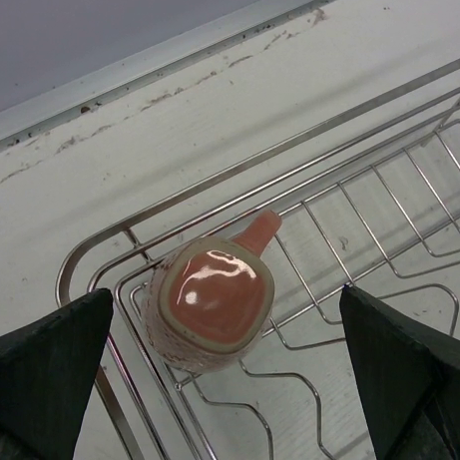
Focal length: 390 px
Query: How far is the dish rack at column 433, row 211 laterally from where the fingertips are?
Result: 6in right to line up with the dish rack.
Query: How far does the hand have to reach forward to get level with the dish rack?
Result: Roughly 5in.
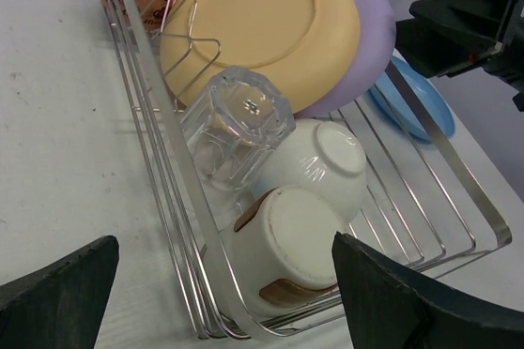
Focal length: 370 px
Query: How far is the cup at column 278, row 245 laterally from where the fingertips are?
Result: 1in right to line up with the cup at column 278, row 245.
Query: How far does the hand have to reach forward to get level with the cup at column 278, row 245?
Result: Roughly 1in.
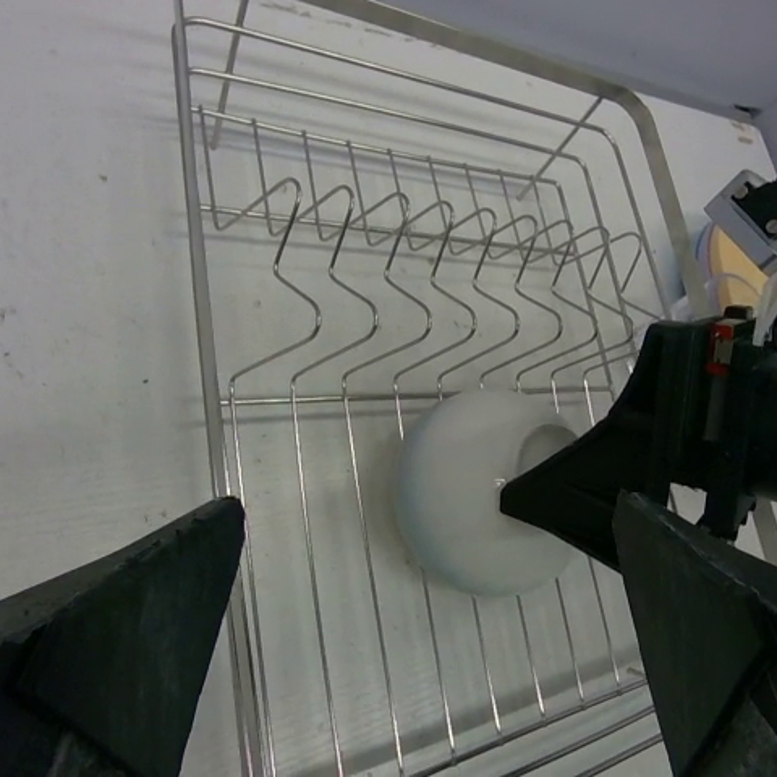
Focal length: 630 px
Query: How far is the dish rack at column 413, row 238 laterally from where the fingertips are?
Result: 1in left to line up with the dish rack.
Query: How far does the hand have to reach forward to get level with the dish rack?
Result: Roughly 11in.
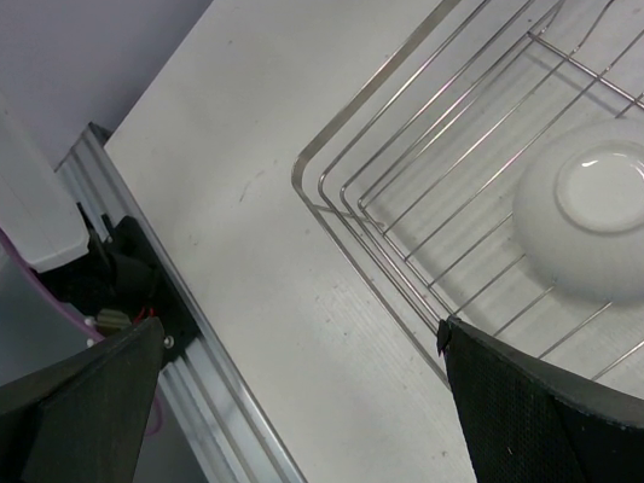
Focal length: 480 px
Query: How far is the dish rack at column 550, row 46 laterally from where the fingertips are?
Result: 8in right to line up with the dish rack.
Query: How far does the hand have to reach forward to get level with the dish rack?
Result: Roughly 11in.
